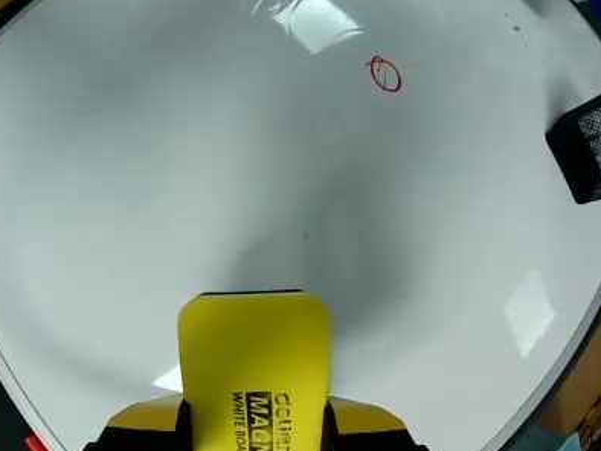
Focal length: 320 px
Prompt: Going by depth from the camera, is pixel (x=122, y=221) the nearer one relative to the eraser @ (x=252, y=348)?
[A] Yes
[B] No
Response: [B] No

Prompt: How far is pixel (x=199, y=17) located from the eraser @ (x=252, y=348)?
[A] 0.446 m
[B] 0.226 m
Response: [B] 0.226 m

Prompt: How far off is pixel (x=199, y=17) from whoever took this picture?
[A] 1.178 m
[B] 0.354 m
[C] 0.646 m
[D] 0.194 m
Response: [D] 0.194 m

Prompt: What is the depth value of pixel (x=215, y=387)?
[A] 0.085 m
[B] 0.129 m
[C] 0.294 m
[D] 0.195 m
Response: [A] 0.085 m

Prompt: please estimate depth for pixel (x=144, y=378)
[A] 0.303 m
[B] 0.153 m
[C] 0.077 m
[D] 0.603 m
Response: [B] 0.153 m

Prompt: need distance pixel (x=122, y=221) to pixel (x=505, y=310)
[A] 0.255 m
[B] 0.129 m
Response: [A] 0.255 m

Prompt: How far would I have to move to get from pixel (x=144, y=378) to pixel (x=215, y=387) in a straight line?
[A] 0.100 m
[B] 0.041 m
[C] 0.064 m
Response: [A] 0.100 m

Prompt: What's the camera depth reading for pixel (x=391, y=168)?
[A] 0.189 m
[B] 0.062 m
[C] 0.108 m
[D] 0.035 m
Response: [A] 0.189 m

